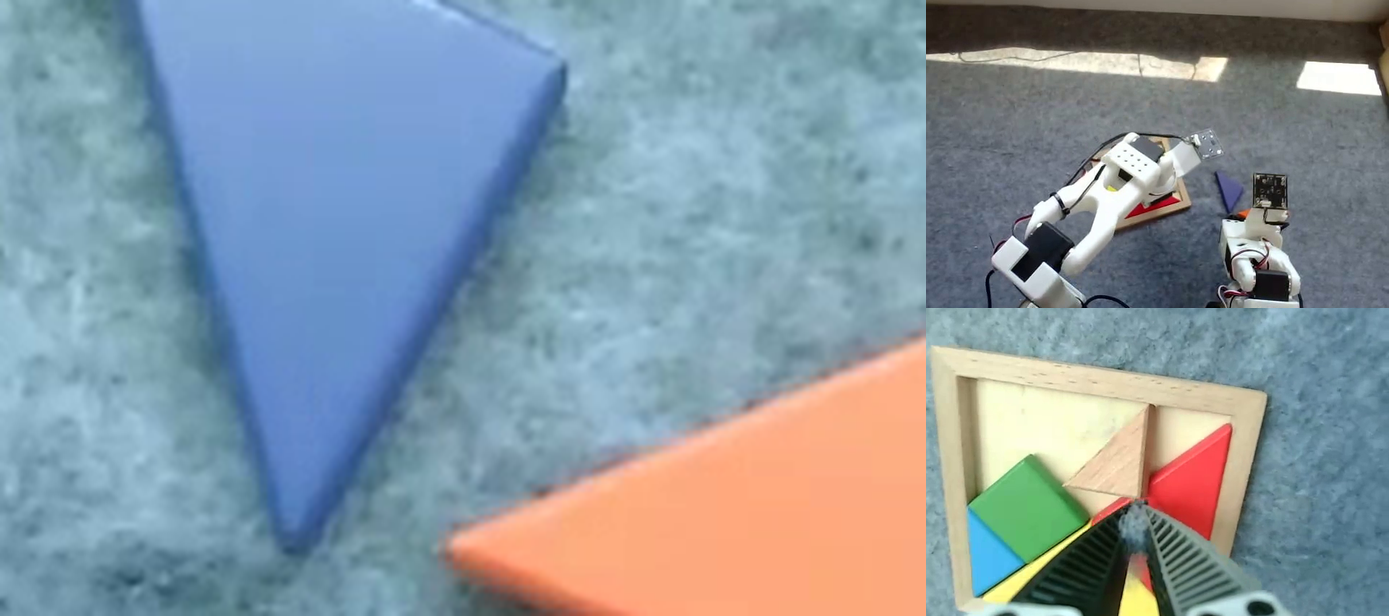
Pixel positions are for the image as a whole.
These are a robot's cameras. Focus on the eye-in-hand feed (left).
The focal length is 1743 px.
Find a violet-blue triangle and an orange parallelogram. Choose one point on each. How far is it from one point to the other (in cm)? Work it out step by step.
Violet-blue triangle: pixel (319, 164), depth: about 14.3 cm
Orange parallelogram: pixel (919, 513), depth: about 13.5 cm
Offset across the image: about 5.4 cm
Depth offset = 14.3 - 13.5 = 0.8 cm
Distance = sqrt(offset across the image^2 + depth offset^2) = sqrt(5.4^2 + 0.8^2) = 5.5 cm
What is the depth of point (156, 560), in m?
0.14
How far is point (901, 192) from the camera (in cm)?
14.9
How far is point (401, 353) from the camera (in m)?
0.14
